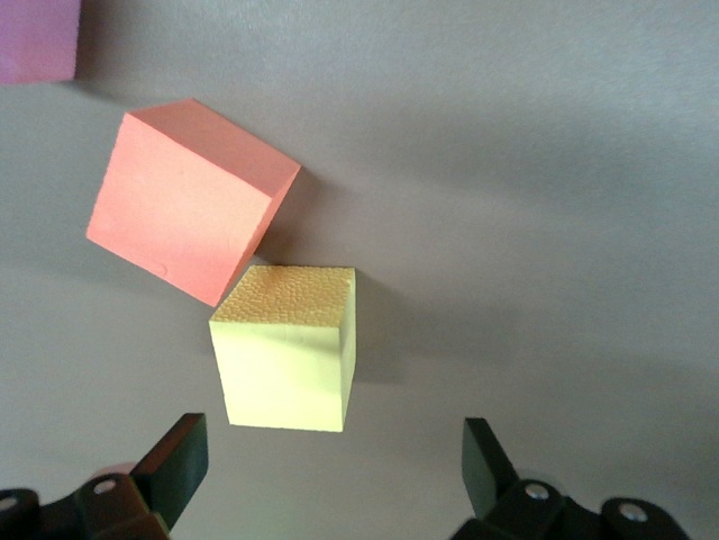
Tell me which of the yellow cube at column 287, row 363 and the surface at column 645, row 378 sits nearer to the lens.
yellow cube at column 287, row 363
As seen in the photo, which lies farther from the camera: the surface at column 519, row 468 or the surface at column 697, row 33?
surface at column 519, row 468
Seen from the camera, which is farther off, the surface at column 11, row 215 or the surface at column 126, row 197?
surface at column 11, row 215
